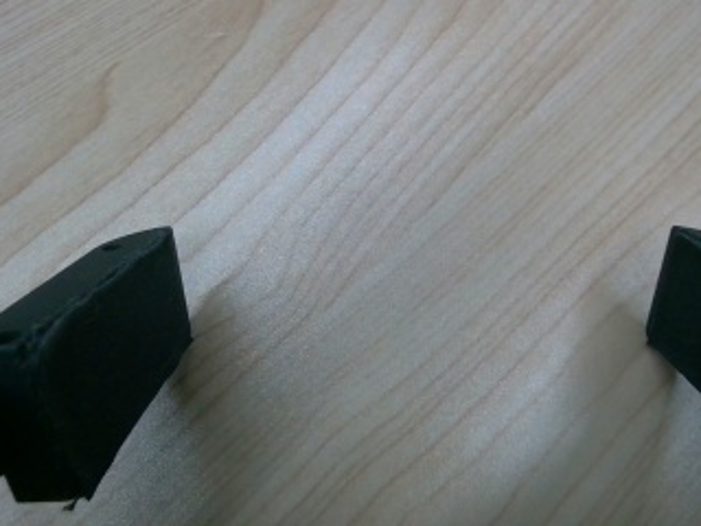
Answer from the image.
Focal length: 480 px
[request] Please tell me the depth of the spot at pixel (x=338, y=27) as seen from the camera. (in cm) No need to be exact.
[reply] roughly 13 cm
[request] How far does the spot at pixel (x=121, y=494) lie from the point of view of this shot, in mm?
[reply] roughly 92 mm
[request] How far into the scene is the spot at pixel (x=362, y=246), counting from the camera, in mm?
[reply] roughly 107 mm
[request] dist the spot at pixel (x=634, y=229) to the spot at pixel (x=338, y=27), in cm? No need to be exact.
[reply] roughly 9 cm
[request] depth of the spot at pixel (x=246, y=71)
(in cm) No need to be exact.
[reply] roughly 13 cm
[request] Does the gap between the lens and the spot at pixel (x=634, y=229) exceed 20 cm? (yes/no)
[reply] no
